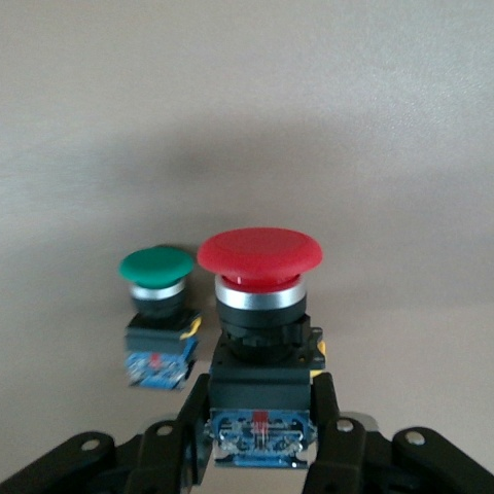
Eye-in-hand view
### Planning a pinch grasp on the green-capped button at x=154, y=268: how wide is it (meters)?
0.038 m.

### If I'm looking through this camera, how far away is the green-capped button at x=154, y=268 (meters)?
0.218 m.

